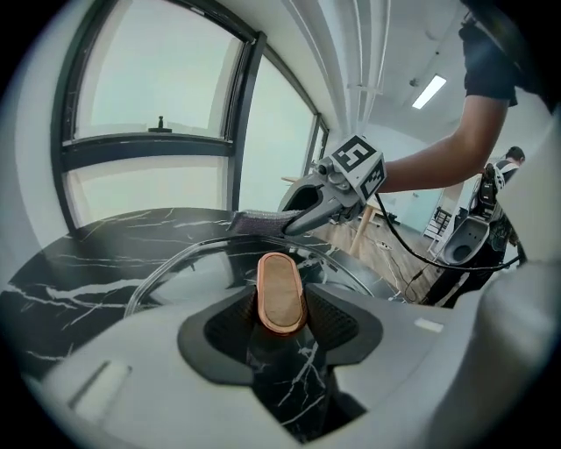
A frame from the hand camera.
Query: Camera-to-knob located at (280, 294) range?
A: 188 millimeters
B: 90 millimeters
C: 43 millimeters
Result: B: 90 millimeters
Query: How far does the camera sit from the point at (330, 281)?
A: 191 millimeters
B: 334 millimeters
C: 585 millimeters
D: 109 millimeters
Result: A: 191 millimeters
Query: Tell which is farther away: the point at (237, 152) or the point at (386, 138).
A: the point at (386, 138)
B: the point at (237, 152)
Result: A: the point at (386, 138)
Query: So how far away from us is the point at (300, 189) in this picture?
A: 350 millimeters
B: 531 millimeters
C: 230 millimeters
D: 152 millimeters
Result: C: 230 millimeters
Query: Tell me: the point at (308, 301) or the point at (286, 138), which is nearer the camera?
A: the point at (286, 138)
B: the point at (308, 301)
Result: B: the point at (308, 301)
